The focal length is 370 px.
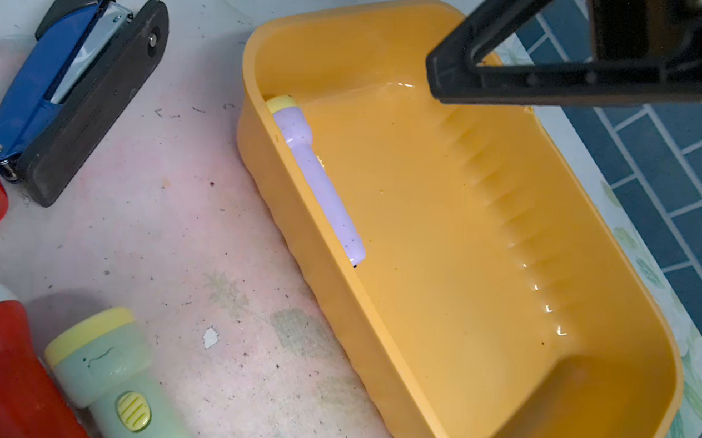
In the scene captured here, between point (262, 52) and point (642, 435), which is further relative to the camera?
point (642, 435)

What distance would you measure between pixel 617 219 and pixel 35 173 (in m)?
0.61

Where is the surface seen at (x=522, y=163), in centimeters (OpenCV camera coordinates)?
(14.2, -4.1, 37.4)

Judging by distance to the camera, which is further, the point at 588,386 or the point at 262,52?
the point at 588,386

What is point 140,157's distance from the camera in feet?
0.80

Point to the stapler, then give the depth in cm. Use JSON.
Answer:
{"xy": [76, 90], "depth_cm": 20.3}

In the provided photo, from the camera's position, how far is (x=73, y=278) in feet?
0.63

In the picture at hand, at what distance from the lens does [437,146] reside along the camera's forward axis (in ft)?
1.31

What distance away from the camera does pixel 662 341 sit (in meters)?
0.34

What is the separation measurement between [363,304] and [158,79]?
0.22m

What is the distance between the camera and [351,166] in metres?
0.33

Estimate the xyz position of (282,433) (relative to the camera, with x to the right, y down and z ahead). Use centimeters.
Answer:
(-4.3, 12.8, 22.0)

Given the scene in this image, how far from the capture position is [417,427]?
21.7cm

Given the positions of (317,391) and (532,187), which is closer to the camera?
(317,391)

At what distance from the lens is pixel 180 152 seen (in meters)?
0.26

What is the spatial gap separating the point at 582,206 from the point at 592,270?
0.172 ft

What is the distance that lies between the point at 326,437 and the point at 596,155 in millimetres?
560

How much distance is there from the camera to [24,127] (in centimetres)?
18.8
